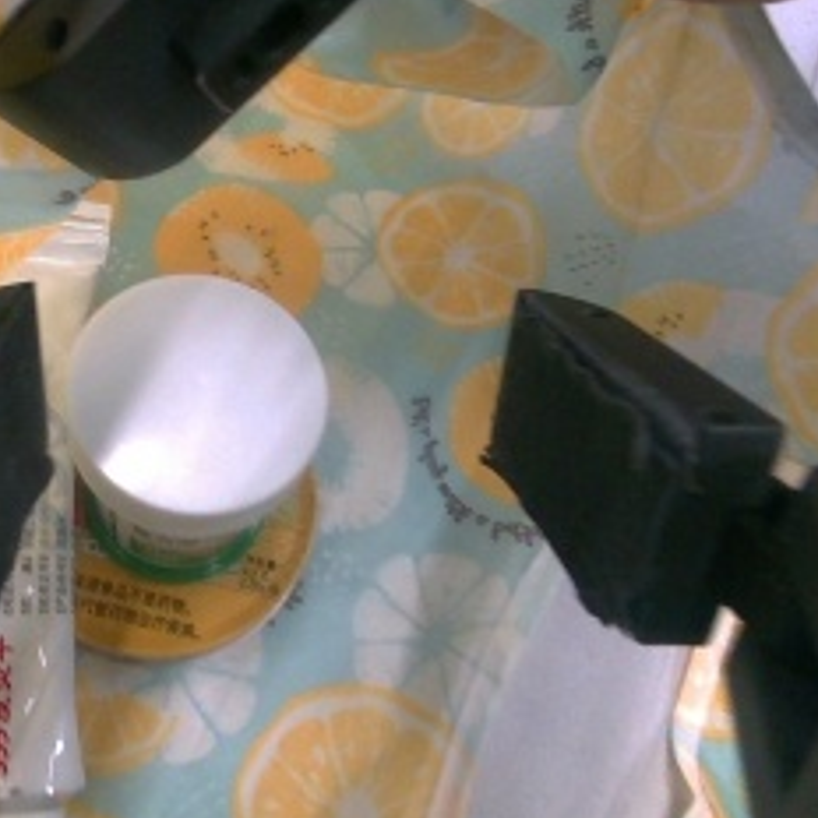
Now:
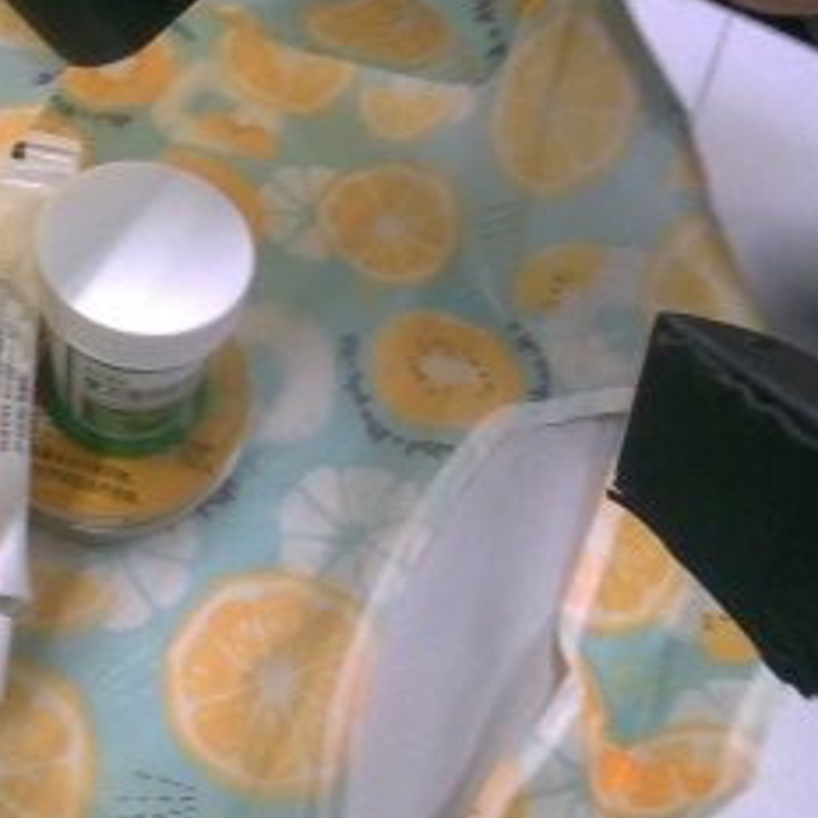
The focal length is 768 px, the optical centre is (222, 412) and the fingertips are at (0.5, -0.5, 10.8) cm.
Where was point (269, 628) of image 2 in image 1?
[345, 754]
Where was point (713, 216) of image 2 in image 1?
out of view
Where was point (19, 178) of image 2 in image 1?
[51, 254]
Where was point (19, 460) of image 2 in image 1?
[61, 621]
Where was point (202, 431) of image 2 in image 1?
[265, 545]
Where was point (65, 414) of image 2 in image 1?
[111, 540]
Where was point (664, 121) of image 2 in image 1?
[804, 142]
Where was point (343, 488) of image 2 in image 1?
[422, 580]
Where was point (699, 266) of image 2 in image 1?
out of view
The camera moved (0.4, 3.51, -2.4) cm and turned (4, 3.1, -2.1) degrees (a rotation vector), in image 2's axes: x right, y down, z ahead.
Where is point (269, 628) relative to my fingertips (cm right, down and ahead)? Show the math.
Same point in image 1: (345, 754)
Lens distortion: small
With the camera's turn undone = (345, 754) rotated by (-4, -3.1, 2.1) degrees = (292, 821)
Disparity in y = 821 - 628 = 193 px
Pixels from centre = 821 - 412 = 409 px
Depth = (focal length · move down - pixels from centre · move ahead) / disparity = (768 · 3.51 - 409 · (-2.4)) / 193 = (2695.68 - (-981.6)) / 193 = 3677.28 / 193 = 19.1 cm
Right of the camera = (x - centre x) · depth / focal length = (269 - 222) · 19.1 / 768 = 1.2 cm
Down from the camera = (y - centre y) · depth / focal length = (628 - 412) · 19.1 / 768 = 5.4 cm
Offset = (right, down, depth) - fingertips = (1.2, 5.4, 19.1) - (0.5, -0.5, 10.8) = (0.7, 5.9, 8.3) cm
If I closed now, would that point be between the fingertips? no
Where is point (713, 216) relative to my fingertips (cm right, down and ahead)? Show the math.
Same point in image 1: out of view, so can't triangulate
Depth by eye ≈ 21.0 cm
Right of the camera ≈ 13.6 cm
Down from the camera ≈ -5.4 cm
Offset = (right, down, depth) - fingertips = (13.6, -5.4, 21.0) - (0.5, -0.5, 10.8) = (13.1, -4.9, 10.2) cm
If I closed now, would that point be between the fingertips? no
